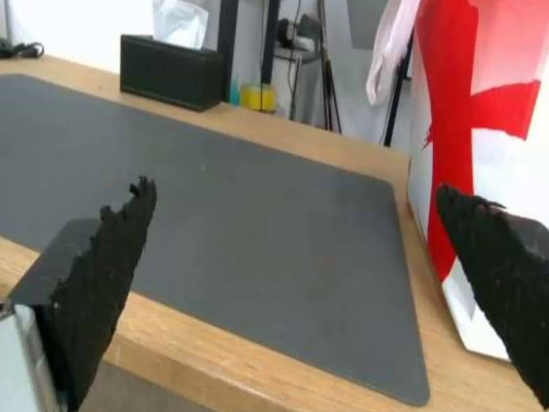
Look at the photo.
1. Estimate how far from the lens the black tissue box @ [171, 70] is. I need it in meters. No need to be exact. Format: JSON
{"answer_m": 0.75}
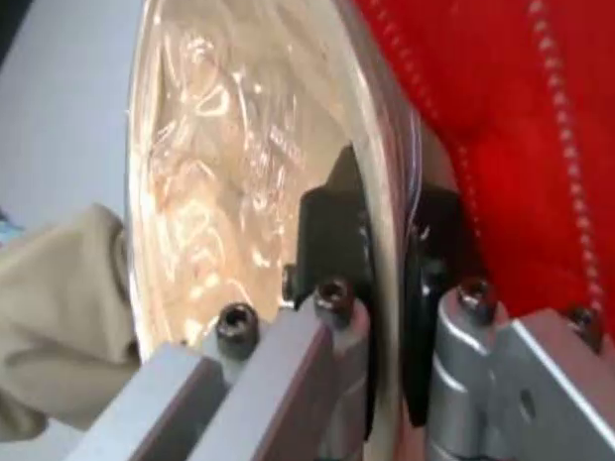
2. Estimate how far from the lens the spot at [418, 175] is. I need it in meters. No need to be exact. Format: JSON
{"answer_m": 0.12}
